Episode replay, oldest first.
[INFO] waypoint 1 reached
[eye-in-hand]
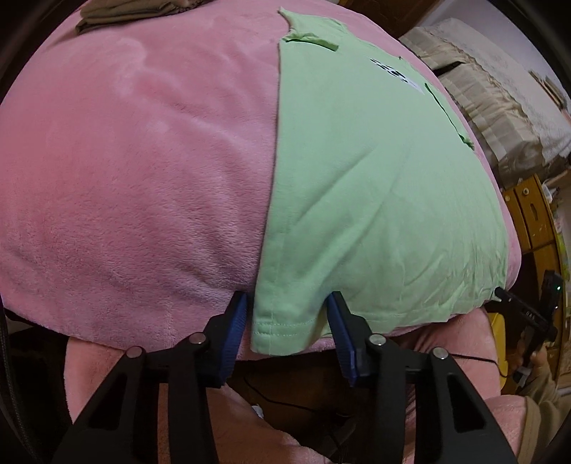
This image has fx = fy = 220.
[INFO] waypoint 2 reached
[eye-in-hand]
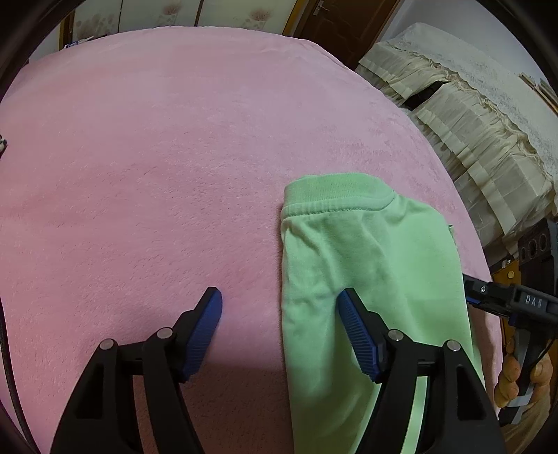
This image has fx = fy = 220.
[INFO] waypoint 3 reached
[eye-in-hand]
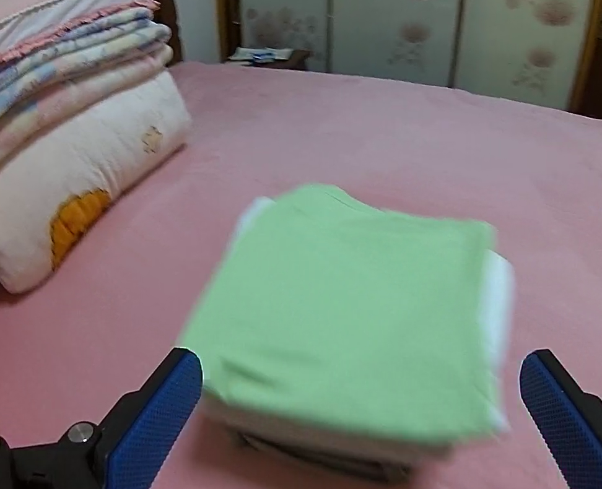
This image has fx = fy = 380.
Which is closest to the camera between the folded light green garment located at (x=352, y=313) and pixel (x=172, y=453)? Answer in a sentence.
Of the folded light green garment located at (x=352, y=313) and pixel (x=172, y=453), the one in front from the camera's view is the folded light green garment located at (x=352, y=313).
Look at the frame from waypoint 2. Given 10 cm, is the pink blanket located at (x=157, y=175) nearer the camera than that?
nope
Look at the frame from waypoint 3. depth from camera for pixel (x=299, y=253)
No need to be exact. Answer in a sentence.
Along the camera's viewing axis, pixel (x=299, y=253) is 32 cm out.
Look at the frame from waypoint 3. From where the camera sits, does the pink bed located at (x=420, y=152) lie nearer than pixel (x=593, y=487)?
nope
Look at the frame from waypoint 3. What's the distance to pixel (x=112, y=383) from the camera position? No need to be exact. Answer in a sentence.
Seen from the camera, pixel (x=112, y=383) lies at a depth of 43 cm.
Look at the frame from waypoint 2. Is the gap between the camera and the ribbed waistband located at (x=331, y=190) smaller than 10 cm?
nope
